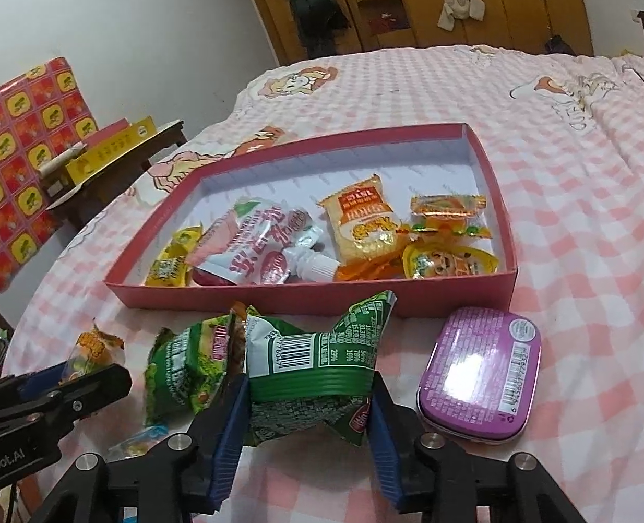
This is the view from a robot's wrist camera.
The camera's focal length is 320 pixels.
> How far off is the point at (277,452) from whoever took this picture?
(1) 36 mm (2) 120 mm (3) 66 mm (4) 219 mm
(2)
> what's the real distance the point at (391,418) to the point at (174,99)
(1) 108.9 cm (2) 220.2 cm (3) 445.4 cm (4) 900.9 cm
(2)
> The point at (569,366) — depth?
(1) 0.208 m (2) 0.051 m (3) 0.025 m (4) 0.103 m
(4)
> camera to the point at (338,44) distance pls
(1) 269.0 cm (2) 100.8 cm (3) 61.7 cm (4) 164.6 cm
(1)
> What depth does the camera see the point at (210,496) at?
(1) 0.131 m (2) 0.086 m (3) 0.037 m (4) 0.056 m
(4)
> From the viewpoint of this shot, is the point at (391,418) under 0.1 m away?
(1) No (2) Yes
(2)
